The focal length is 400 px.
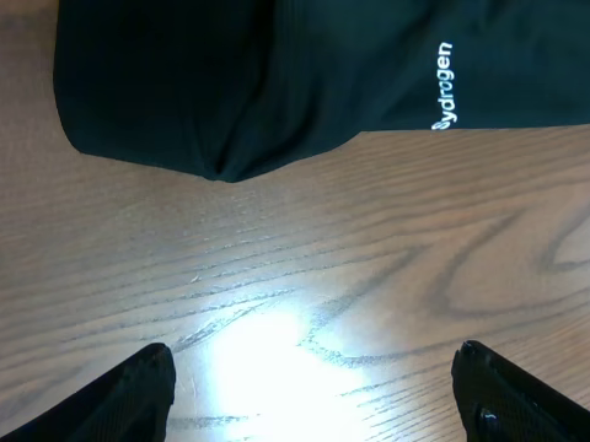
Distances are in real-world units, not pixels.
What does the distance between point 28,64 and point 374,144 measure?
0.644ft

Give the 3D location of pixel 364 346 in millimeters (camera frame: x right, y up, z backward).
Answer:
(47, -85, -268)

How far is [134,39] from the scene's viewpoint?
8.31 inches

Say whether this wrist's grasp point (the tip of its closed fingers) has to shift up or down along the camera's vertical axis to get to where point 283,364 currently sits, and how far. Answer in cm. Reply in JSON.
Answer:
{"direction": "down", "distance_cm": 5.8}

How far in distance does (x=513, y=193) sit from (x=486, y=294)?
0.250 feet

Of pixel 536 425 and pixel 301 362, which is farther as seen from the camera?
pixel 301 362

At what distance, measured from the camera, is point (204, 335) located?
244 millimetres

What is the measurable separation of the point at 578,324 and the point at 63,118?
1.261 feet

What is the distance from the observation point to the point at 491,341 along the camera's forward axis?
0.290m

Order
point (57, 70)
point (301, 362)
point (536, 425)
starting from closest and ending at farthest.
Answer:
point (536, 425) < point (57, 70) < point (301, 362)

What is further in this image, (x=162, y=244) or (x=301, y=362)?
(x=301, y=362)

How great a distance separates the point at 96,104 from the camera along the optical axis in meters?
0.208

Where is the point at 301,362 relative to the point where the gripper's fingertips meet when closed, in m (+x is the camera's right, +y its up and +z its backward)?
(0.001, -0.058, -0.164)

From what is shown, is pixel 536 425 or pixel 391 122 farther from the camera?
pixel 391 122

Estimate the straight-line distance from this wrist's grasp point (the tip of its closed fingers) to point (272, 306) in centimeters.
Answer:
15.9

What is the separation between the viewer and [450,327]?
28.1 centimetres

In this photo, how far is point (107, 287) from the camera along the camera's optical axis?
0.755 feet

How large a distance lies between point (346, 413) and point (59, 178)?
22.8 centimetres

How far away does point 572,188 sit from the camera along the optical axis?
0.294m

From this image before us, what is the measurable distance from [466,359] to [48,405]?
237 mm

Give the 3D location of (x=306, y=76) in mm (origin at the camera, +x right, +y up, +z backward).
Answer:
(7, 81, -224)

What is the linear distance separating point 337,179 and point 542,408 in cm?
20.0

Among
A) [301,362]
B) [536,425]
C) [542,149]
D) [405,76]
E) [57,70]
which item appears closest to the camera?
[536,425]

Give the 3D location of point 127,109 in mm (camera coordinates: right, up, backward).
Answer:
(-86, 57, -209)

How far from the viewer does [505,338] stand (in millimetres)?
292

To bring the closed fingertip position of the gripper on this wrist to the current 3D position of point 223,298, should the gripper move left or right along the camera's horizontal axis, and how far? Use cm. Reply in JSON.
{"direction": "left", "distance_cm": 4.7}

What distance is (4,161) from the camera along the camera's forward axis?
0.701 ft
